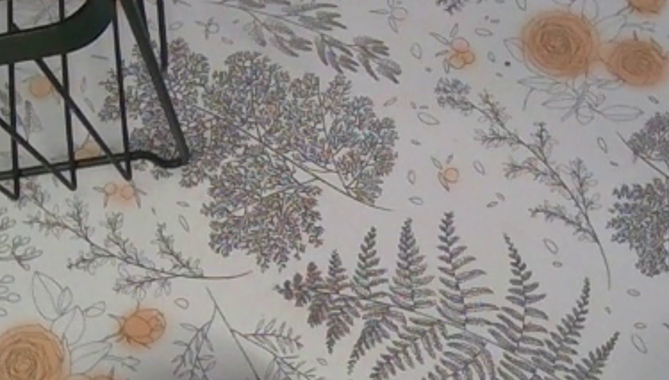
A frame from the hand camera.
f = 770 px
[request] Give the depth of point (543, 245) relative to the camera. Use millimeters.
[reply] Its depth is about 360 millimeters.
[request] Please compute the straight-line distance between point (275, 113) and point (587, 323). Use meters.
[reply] Close to 0.183 meters.
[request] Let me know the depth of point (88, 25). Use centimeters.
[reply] Close to 23.7 centimeters.
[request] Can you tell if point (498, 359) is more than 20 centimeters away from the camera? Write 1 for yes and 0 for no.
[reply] 1
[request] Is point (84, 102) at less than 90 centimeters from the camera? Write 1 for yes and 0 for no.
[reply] 1
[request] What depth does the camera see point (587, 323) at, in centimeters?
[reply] Looks like 34.6 centimeters.
